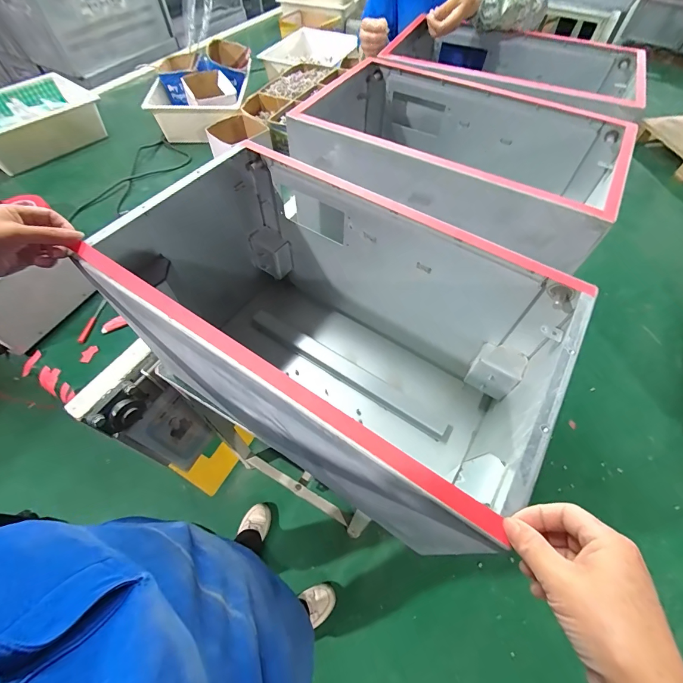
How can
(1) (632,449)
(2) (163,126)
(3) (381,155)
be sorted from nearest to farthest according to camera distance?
(3) (381,155) < (2) (163,126) < (1) (632,449)

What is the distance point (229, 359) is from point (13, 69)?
2.33 m

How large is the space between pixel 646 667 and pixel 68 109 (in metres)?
1.63

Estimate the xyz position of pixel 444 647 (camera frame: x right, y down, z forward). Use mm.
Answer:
(317, 939, 1089)

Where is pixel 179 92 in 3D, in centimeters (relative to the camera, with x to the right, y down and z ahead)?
(-53.0, -81.5, 111.8)

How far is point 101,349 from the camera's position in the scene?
0.69 m

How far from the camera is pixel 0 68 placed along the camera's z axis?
1657 millimetres

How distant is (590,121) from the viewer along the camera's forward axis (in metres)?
0.62

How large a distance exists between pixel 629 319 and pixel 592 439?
74.3cm

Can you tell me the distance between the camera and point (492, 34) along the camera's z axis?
82.6cm

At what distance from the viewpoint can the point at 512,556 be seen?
111.5cm

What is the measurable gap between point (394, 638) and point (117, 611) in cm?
124.1

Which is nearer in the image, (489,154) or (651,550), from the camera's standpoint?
(489,154)

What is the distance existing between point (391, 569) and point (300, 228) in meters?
1.04

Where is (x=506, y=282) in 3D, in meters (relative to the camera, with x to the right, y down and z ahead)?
(0.218, -0.079, 0.451)

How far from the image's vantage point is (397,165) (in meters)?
0.54

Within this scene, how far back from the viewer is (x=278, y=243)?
2.121 feet

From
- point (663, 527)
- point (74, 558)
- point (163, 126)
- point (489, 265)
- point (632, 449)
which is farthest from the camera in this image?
point (632, 449)

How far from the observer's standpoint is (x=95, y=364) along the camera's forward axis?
0.68 m

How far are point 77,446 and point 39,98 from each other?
3.840ft

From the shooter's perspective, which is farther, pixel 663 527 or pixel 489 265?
pixel 663 527

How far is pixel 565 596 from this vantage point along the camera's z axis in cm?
19.7

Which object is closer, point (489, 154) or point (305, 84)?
point (489, 154)
